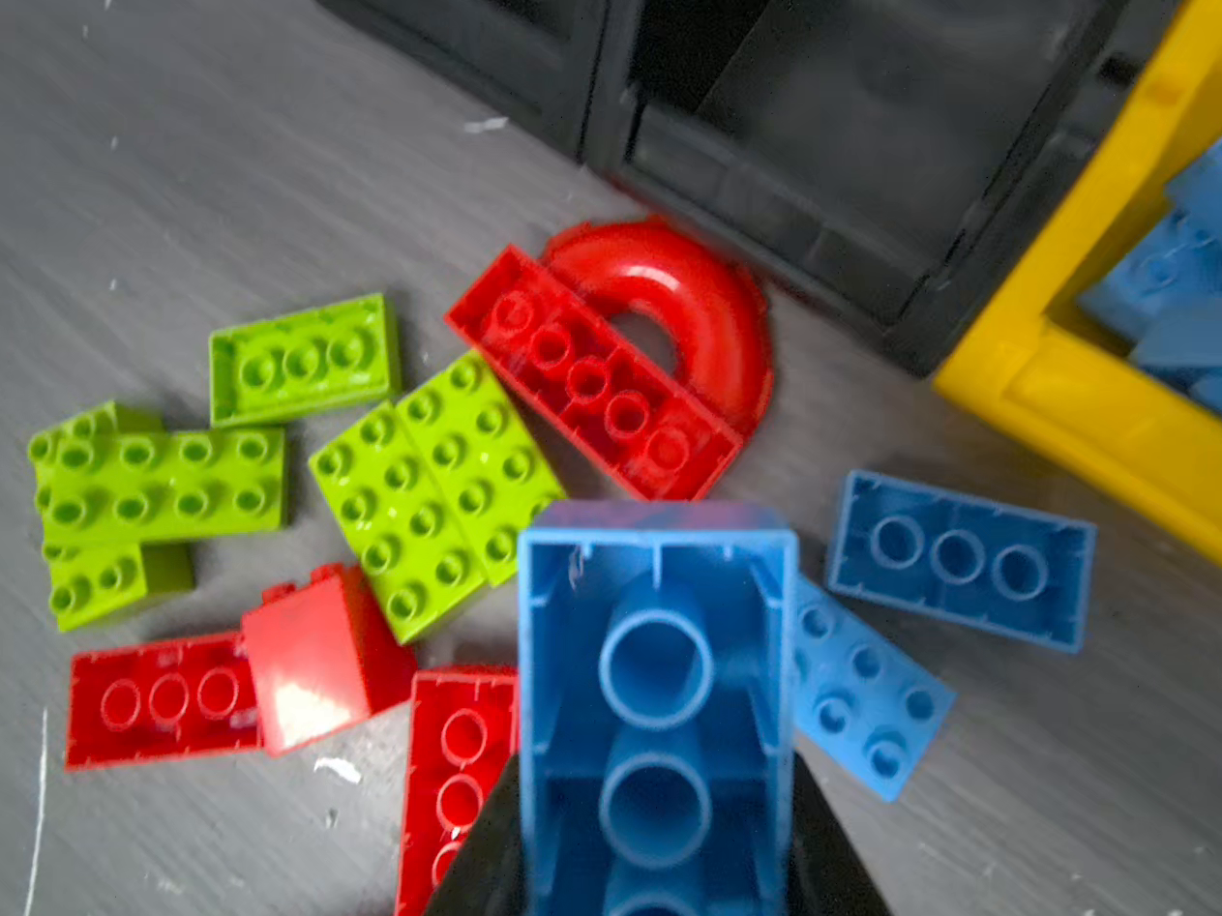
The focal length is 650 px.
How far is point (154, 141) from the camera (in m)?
0.26
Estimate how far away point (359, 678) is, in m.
0.18
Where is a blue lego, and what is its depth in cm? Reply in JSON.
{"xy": [668, 903], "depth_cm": 6.8}
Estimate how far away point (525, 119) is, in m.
0.20
